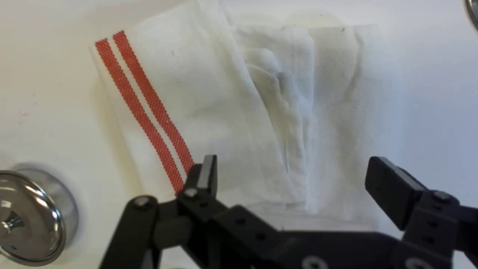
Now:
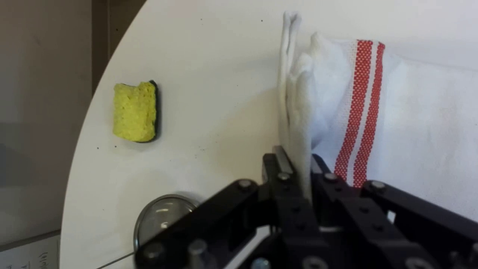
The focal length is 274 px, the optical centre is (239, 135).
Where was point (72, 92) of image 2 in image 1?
out of view
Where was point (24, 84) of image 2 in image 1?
out of view
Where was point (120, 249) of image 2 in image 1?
out of view
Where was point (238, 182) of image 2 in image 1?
on the gripper
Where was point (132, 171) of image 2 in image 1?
out of view
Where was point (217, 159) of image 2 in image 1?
[44, 121]
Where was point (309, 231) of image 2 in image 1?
on the gripper
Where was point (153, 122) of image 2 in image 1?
out of view
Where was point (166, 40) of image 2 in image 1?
out of view
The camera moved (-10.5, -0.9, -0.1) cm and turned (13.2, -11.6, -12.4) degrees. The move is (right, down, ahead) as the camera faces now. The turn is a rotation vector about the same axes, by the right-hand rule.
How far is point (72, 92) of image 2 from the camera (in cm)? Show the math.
In image 1: out of view, so can't triangulate
Depth by eye ≈ 128.7 cm
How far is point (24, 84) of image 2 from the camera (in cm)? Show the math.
In image 1: out of view, so can't triangulate
Depth by eye ≈ 109.1 cm
